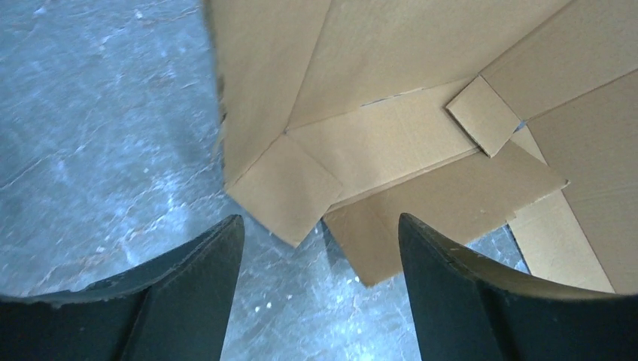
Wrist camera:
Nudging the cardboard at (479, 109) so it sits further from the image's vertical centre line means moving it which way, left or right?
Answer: right
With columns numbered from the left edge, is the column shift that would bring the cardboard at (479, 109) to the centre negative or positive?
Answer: negative
